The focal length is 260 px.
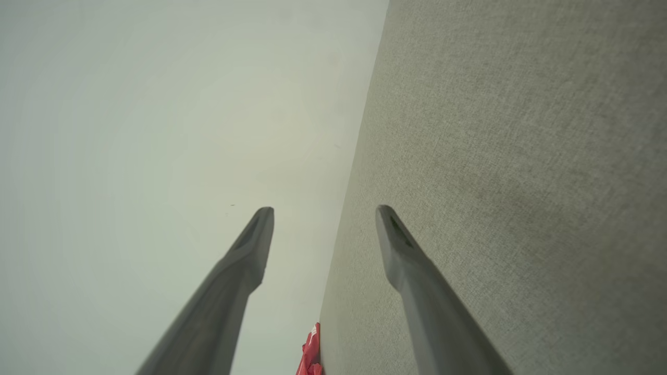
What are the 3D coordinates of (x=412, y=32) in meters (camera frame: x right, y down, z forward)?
(0.078, -0.172, 0.247)

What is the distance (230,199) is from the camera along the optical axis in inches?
26.08

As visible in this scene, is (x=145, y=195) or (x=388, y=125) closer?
(x=388, y=125)

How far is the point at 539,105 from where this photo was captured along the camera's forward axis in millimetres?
124

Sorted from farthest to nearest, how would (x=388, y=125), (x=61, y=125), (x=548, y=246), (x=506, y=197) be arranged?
(x=61, y=125)
(x=388, y=125)
(x=506, y=197)
(x=548, y=246)

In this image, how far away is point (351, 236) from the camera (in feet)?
1.298

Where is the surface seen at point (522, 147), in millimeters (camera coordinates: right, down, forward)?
(100, -32, 132)

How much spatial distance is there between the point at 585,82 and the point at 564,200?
0.052 metres

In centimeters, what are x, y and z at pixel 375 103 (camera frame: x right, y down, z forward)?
(5.7, -14.1, 34.4)

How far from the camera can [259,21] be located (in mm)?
465

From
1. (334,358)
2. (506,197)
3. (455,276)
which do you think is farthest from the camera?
(334,358)

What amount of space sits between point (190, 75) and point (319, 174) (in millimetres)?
341

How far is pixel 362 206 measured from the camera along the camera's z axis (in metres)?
0.350

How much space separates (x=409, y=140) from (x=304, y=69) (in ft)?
1.238

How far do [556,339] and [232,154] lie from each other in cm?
62.1

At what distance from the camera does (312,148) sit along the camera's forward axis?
2.001ft

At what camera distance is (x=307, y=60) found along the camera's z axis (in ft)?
1.669

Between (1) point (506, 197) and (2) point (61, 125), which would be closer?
(1) point (506, 197)

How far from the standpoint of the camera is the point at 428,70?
8.50 inches

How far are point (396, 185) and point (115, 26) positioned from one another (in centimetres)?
57.6

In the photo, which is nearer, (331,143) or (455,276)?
(455,276)

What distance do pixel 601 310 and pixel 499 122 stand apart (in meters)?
0.104

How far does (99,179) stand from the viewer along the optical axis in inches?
23.08
